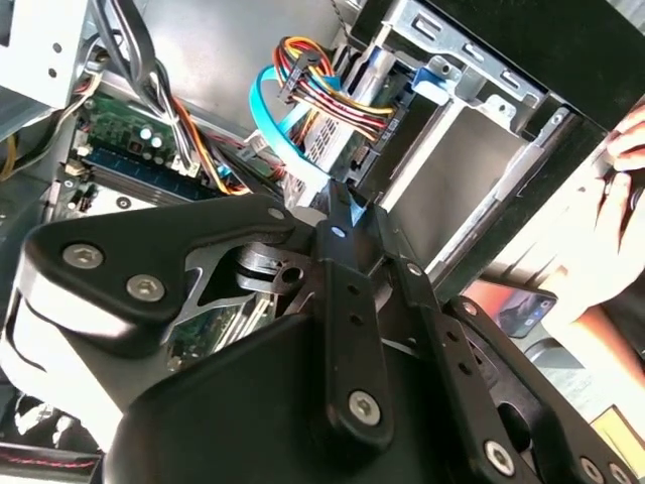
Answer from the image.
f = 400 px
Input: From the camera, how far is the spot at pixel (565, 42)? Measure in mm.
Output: The spot at pixel (565, 42) is at a depth of 158 mm.
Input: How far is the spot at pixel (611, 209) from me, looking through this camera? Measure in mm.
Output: The spot at pixel (611, 209) lies at roughly 381 mm from the camera.
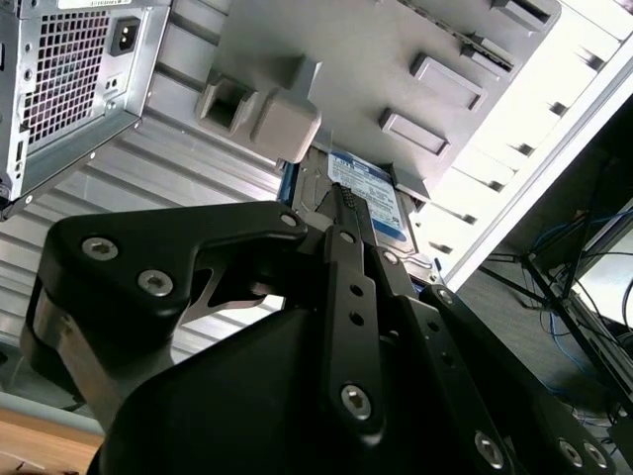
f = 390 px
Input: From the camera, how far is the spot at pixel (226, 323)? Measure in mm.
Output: The spot at pixel (226, 323) is at a depth of 464 mm.
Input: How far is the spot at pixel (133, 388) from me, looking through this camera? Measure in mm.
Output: The spot at pixel (133, 388) lies at roughly 65 mm from the camera.
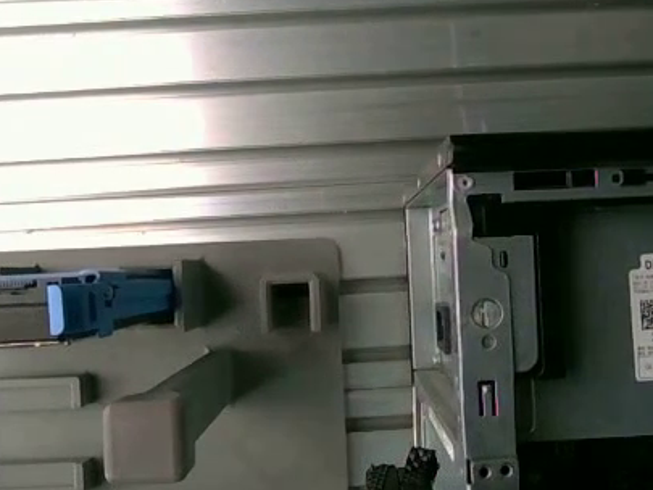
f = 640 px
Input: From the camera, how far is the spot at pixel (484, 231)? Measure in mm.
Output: The spot at pixel (484, 231) is at a depth of 199 mm.
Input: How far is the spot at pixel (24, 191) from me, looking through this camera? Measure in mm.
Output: The spot at pixel (24, 191) lies at roughly 377 mm from the camera.
